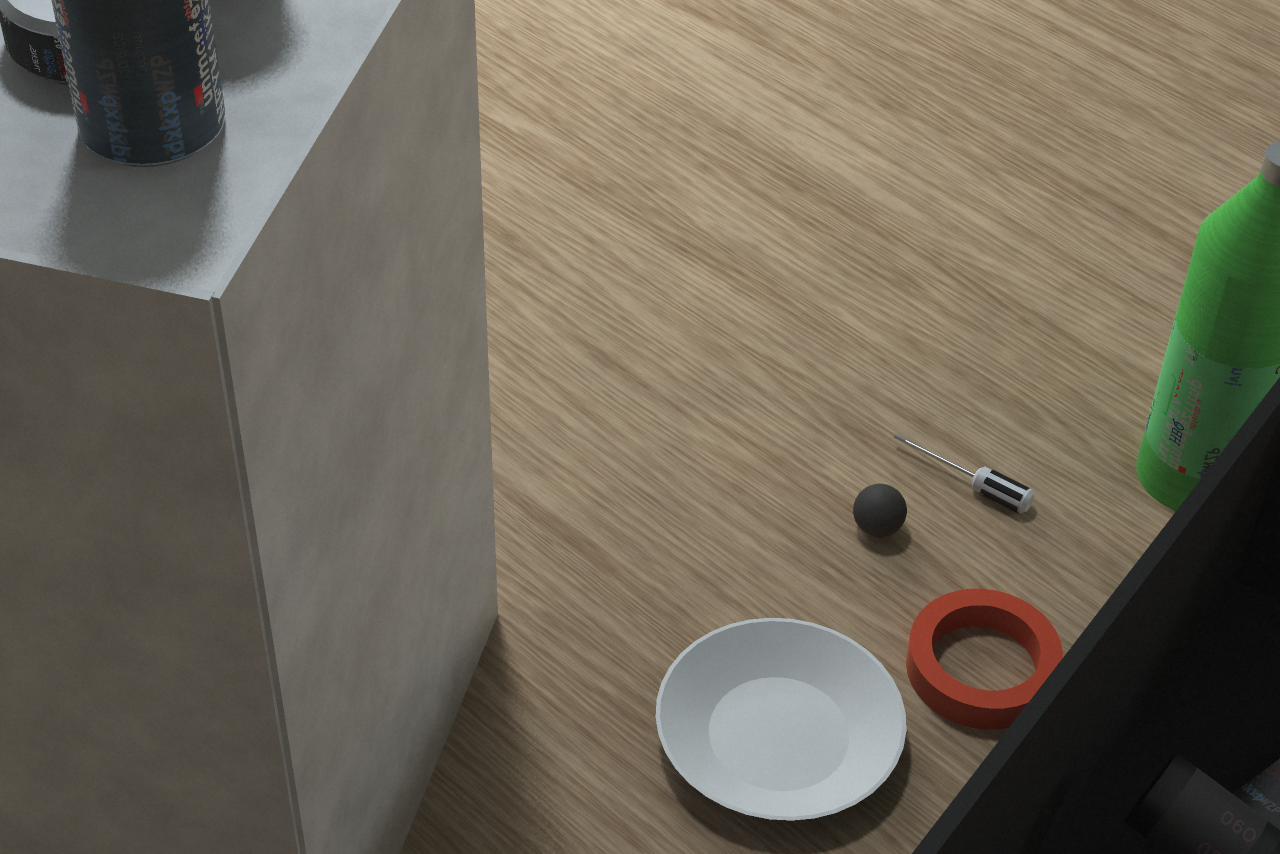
Does pixel column 318, row 246 appear deeper in the image than the plate at column 781, row 719?

No.

Measured from the camera, is pixel column 1236, row 411 farther than pixel column 1064, row 687?

Yes.

Tell me how far into the scene the screwdriver at column 990, row 483 sits, measured from the camera. Report lengths in metres. Round it.

1.6 m.

Quick check: how far is the plate at column 781, row 719 from pixel column 1064, row 687? Report lengths in metres. Round it.

0.3 m.

Looking at this photo, what's the depth of the ball at column 880, row 510? Report lengths in metres. Round it.

1.6 m.

which one closer to camera, pixel column 58, row 642 or pixel column 767, row 802?

Pixel column 58, row 642.

